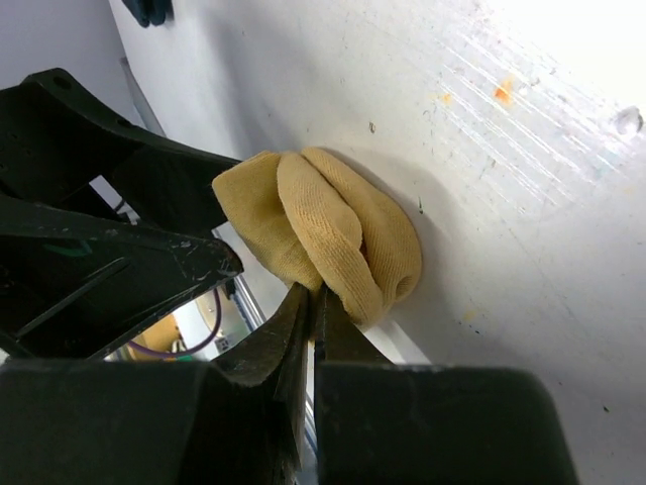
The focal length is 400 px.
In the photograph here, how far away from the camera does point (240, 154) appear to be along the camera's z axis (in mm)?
229

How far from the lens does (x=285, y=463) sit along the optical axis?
0.240 ft

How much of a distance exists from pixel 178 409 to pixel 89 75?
2.260ft

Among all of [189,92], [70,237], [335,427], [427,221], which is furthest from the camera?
[189,92]

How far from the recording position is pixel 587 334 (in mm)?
73

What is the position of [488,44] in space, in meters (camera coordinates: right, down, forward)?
(0.027, -0.034, 0.068)

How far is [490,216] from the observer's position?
0.083 metres

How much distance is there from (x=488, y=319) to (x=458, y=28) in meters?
0.065

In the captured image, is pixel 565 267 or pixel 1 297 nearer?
pixel 565 267

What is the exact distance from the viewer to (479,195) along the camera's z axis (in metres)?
0.083

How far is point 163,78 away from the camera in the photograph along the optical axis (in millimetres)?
357

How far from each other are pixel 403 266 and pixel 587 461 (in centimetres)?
5.9

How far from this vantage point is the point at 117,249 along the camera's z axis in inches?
5.16

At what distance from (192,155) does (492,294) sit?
141 millimetres

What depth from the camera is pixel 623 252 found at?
0.062 meters

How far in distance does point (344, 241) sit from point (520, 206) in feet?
0.138

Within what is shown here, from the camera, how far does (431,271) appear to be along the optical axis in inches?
4.31

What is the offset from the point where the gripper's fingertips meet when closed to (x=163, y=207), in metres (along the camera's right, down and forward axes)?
(-0.078, -0.035, 0.046)

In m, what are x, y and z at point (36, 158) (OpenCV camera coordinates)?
(-0.129, -0.036, 0.172)

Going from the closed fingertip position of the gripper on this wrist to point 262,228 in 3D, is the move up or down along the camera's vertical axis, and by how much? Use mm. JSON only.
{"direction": "up", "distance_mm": 22}

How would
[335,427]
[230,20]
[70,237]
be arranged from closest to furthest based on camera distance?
[335,427] → [70,237] → [230,20]

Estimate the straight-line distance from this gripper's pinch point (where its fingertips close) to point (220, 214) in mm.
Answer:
72

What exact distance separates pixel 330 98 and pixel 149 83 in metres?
0.410

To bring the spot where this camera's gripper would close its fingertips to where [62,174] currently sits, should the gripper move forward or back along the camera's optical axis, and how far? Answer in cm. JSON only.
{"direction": "forward", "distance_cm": 3.1}

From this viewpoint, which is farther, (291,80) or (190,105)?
(190,105)

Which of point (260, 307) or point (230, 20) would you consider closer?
point (230, 20)

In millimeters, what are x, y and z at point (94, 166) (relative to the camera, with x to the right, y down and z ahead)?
(-113, -35, 188)
